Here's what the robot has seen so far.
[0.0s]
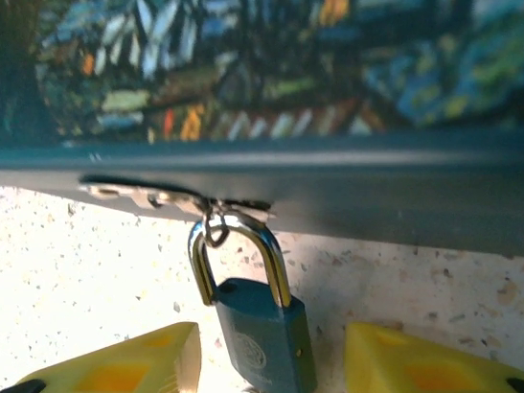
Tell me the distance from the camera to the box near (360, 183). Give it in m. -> 0.035 m
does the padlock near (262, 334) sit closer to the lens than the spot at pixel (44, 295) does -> yes
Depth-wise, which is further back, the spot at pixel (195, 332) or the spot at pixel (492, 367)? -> the spot at pixel (195, 332)
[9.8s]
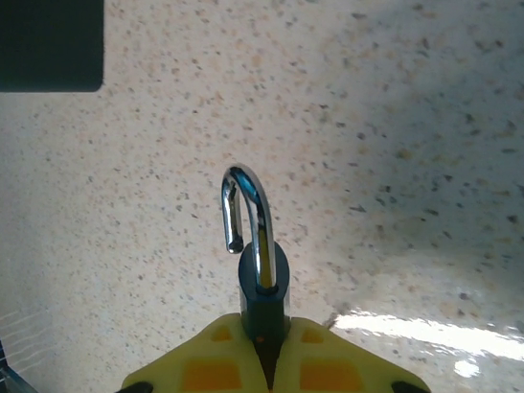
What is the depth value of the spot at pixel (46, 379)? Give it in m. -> 0.463 m
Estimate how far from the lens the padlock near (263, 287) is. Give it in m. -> 0.076 m
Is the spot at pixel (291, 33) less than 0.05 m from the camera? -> no
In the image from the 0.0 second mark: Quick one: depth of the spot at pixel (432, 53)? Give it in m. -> 0.028 m
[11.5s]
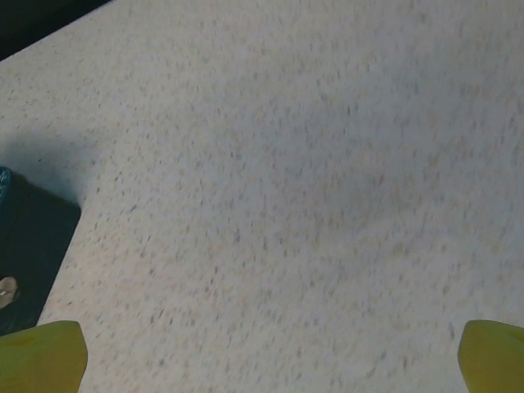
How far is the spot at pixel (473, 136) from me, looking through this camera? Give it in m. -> 0.255 m
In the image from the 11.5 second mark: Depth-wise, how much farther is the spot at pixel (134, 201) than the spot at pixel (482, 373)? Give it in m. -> 0.240 m
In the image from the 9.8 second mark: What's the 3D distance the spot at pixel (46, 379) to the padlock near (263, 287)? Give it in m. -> 0.516 m
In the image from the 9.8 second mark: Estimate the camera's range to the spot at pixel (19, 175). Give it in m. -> 0.354 m
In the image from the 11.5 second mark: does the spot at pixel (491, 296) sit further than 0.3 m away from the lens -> no
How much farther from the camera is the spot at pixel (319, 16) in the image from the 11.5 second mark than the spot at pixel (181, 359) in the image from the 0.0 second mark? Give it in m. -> 0.263 m
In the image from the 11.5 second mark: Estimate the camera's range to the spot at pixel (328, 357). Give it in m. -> 0.231 m
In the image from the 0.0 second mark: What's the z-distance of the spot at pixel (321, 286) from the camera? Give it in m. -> 0.105 m
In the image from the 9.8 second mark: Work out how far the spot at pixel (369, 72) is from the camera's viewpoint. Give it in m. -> 0.106 m
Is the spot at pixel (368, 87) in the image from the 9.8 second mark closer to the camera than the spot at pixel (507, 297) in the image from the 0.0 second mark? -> no
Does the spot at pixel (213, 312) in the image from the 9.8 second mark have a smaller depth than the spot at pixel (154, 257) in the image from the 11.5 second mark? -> yes
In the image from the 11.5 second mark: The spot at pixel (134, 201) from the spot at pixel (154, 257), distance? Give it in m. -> 0.057 m
